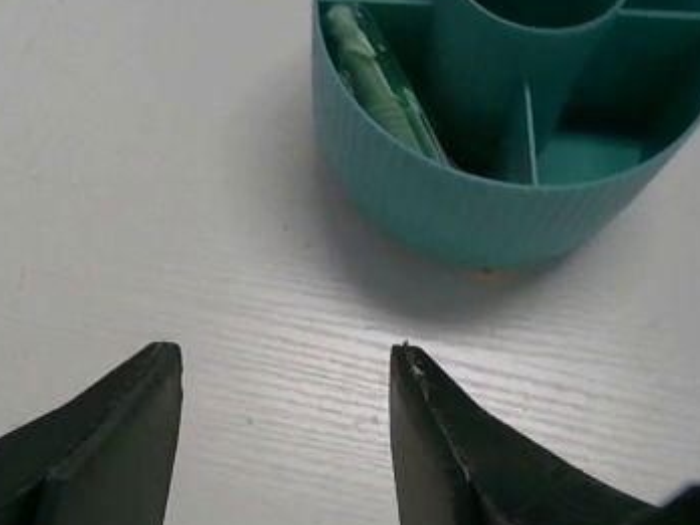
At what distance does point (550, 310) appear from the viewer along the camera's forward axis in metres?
0.34

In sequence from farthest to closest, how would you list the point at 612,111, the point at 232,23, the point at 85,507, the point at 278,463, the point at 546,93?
the point at 232,23 → the point at 612,111 → the point at 278,463 → the point at 546,93 → the point at 85,507

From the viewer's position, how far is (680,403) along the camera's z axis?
329mm

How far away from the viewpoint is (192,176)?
1.168ft

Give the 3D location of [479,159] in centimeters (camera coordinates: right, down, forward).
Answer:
(5.0, -4.0, 31.2)

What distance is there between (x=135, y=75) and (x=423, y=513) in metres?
0.32

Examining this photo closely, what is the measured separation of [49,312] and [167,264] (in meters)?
0.05

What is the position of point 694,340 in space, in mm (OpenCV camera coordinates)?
(146, 33, 340)

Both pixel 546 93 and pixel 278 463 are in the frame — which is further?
pixel 278 463

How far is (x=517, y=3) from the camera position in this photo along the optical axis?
0.31 m

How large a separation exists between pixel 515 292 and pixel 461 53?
0.12 m

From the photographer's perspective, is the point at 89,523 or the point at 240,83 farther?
the point at 240,83

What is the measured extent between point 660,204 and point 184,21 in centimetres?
24.3

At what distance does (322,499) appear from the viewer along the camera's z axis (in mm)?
305

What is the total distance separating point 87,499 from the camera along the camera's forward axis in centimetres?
9.0

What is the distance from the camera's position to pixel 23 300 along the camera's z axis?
1.078 feet

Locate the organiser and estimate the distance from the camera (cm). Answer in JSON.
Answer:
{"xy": [487, 208], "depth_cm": 26.9}

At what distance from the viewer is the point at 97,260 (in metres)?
0.34
